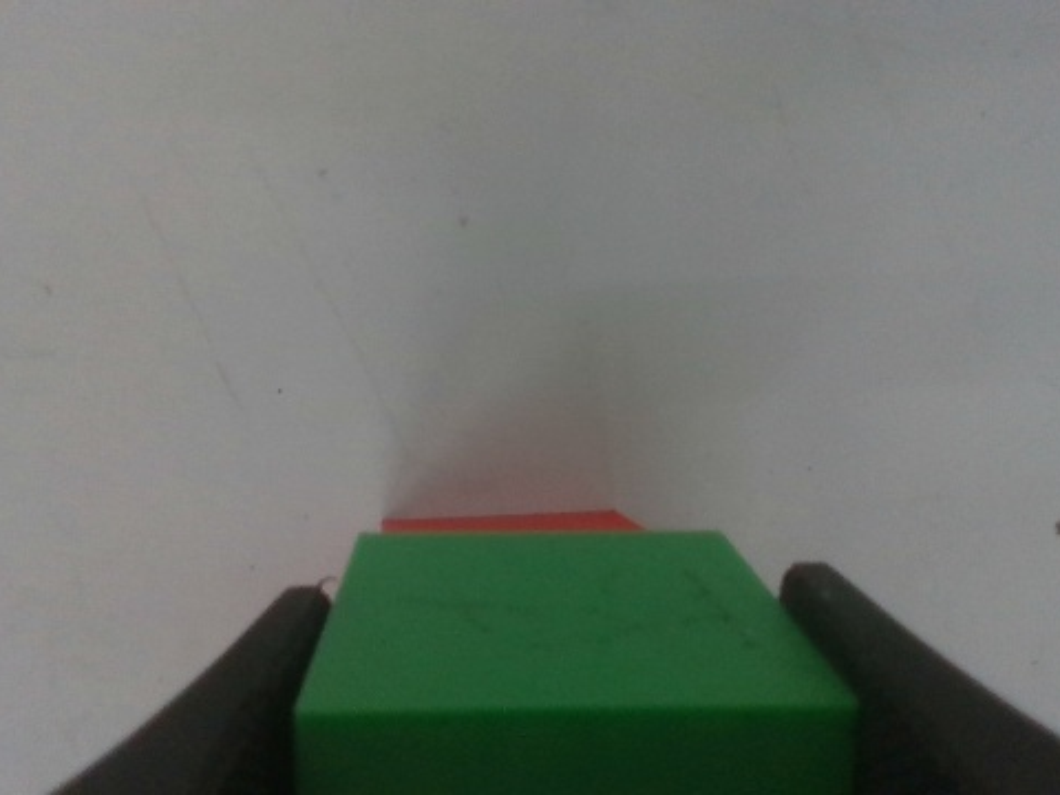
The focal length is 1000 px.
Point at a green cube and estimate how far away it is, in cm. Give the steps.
Position in the image: (562, 663)
Edges: (312, 663), (824, 663)
Apparent size = 824 - 312 = 512 px
Actual size ~ 5.1 cm
Distance = focal length * actual size / apparent size = 1000 * 5.1 / 512 = 10.0 cm
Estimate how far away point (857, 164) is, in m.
0.21
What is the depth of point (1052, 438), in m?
0.21
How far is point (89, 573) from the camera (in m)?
0.20
